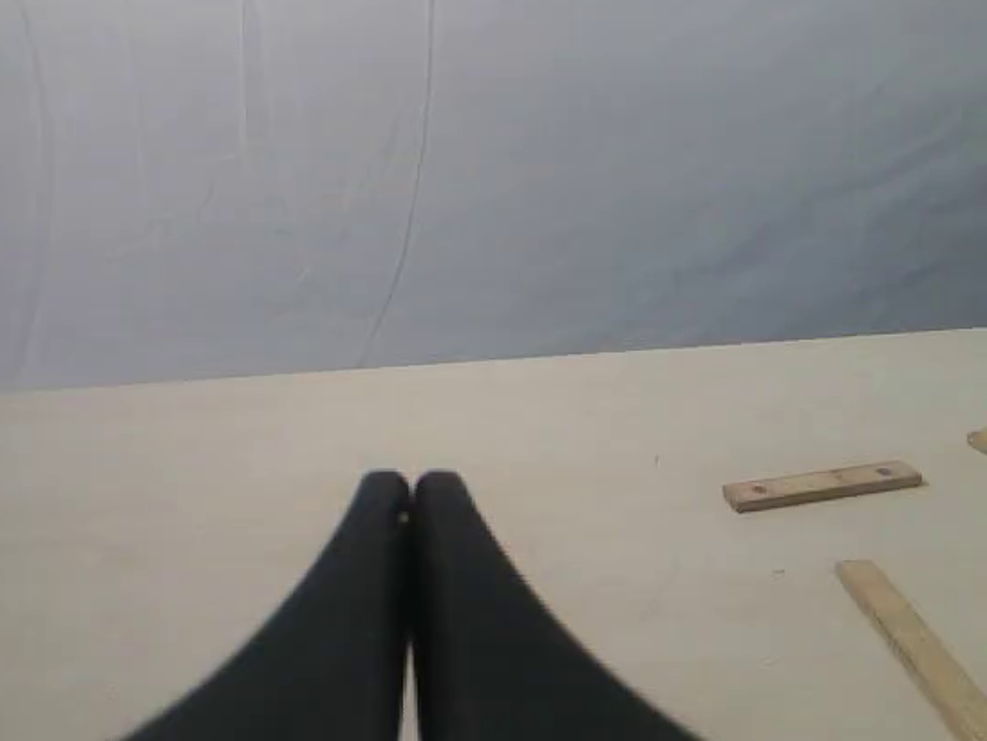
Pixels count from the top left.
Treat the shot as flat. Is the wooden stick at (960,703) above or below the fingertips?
below

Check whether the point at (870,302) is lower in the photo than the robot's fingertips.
nope

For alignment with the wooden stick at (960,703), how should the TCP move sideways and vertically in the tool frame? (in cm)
right by 22.2 cm / down by 20.8 cm

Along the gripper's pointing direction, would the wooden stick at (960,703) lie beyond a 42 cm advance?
nope

